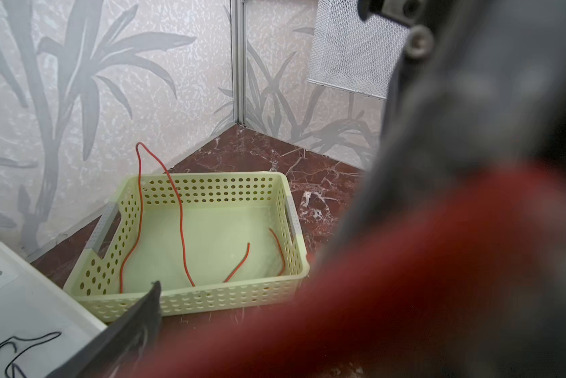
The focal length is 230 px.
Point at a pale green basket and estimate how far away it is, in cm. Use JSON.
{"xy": [233, 204], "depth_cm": 47.6}
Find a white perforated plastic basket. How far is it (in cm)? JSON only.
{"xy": [6, 301], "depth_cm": 31.5}
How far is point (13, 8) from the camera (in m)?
0.296
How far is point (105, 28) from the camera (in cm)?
39.3
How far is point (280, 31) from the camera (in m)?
0.628
